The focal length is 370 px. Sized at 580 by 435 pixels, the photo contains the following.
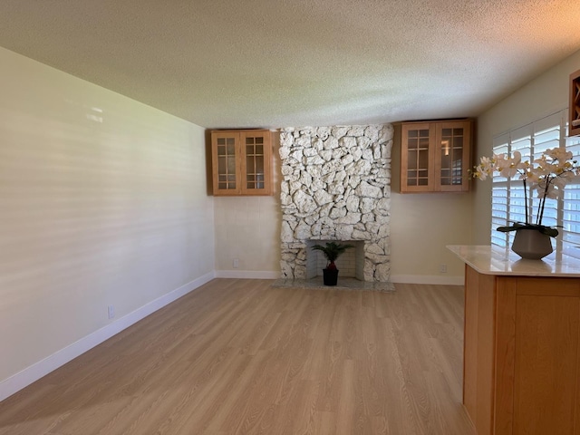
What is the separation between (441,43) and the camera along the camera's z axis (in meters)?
2.52

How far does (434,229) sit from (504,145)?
1.81 m

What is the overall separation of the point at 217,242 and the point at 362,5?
186 inches

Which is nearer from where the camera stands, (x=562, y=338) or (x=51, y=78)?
(x=562, y=338)

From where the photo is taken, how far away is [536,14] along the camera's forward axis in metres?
2.12

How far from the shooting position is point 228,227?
6152 millimetres

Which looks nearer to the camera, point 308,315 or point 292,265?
point 308,315

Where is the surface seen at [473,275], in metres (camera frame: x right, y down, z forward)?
(1.09, 0.34, 2.22)

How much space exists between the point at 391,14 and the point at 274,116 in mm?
2901

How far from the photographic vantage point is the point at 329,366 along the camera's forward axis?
2.99 meters

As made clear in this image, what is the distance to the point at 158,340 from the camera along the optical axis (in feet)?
11.7

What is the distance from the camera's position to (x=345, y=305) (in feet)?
15.1

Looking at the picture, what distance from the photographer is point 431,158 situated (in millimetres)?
5234

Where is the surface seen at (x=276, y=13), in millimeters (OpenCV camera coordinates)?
(-74, -1145, 2090)

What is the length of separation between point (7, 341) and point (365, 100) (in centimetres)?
376

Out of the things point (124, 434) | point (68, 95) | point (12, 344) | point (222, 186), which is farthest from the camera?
point (222, 186)

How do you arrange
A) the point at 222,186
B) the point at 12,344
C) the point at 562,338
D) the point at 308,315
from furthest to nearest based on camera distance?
the point at 222,186 > the point at 308,315 > the point at 12,344 > the point at 562,338

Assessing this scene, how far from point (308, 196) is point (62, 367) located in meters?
3.84

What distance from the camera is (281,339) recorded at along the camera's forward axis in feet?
11.7

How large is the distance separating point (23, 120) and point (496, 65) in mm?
3654

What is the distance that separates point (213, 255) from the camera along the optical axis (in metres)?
6.16

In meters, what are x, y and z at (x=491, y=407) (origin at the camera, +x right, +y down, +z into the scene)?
(1.00, 0.94, 1.84)

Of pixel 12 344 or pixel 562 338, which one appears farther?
pixel 12 344
